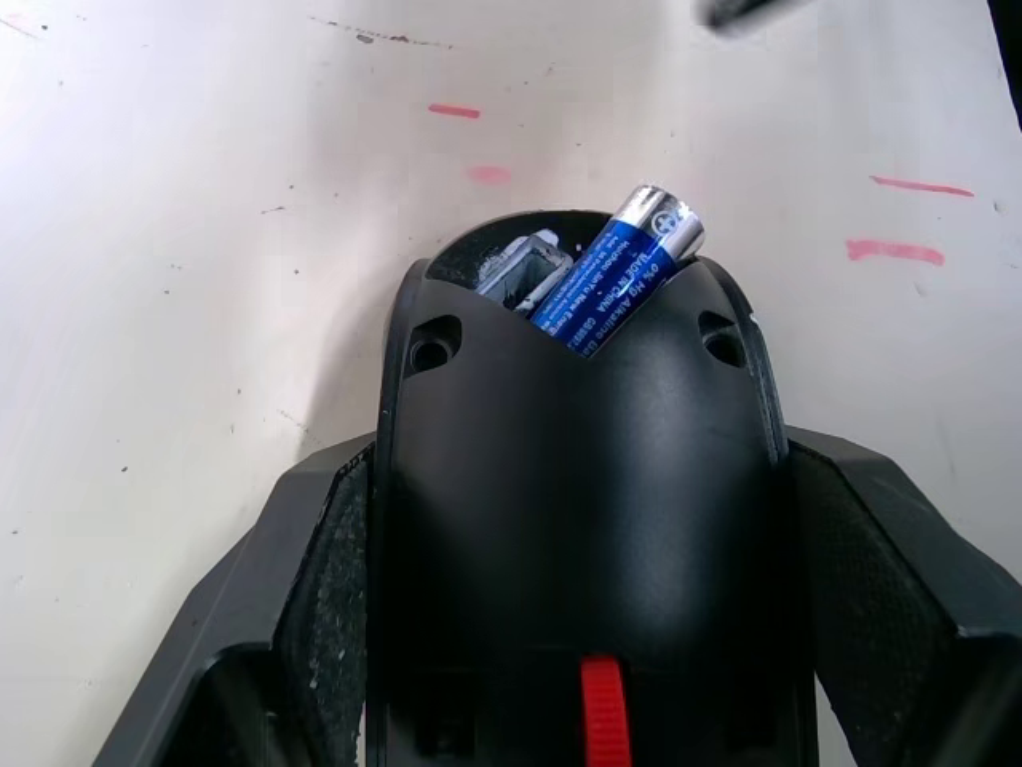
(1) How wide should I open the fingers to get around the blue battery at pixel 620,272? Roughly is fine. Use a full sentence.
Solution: In reality, the blue battery at pixel 620,272 is 1 centimeter wide.
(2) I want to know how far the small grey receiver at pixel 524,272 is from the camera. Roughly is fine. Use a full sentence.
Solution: Relative to the camera, the small grey receiver at pixel 524,272 sits at a depth of 10 centimeters.
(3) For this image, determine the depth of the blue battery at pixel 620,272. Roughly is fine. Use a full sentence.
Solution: From the viewpoint of this photo, the blue battery at pixel 620,272 is 9 centimeters away.
